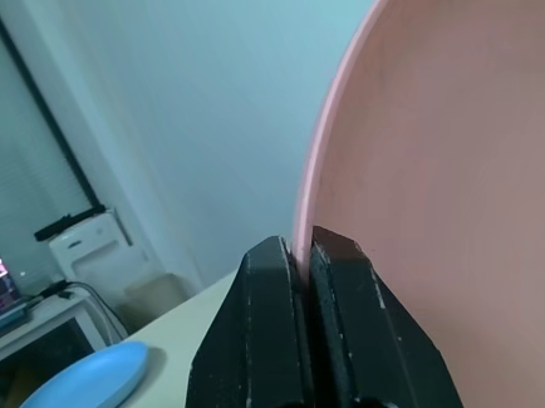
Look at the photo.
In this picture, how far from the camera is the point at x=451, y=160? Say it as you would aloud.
Thirteen centimetres.
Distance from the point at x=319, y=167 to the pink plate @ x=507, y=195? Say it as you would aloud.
Seven centimetres.
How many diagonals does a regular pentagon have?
Five diagonals
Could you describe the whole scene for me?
A dark two-fingered gripper is in the foreground with a large pink dish between its fingers. Behind it are a pale tabletop with a blue dish on it and a plain, light-coloured wall. Some white equipment and dark cables are visible off to the left.
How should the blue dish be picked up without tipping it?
Grip it gently by the rim and keep it level while lifting.
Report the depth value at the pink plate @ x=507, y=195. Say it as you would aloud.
Thirteen centimetres.
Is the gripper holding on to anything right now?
Yes, its dark fingers are pinching the edge of a pink plate or similar dish.
